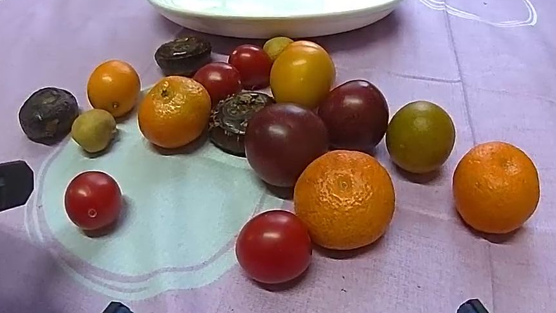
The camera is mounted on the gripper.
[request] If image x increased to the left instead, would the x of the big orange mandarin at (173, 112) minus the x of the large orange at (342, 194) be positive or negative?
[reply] positive
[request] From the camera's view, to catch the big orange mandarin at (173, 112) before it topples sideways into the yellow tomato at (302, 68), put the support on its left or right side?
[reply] right
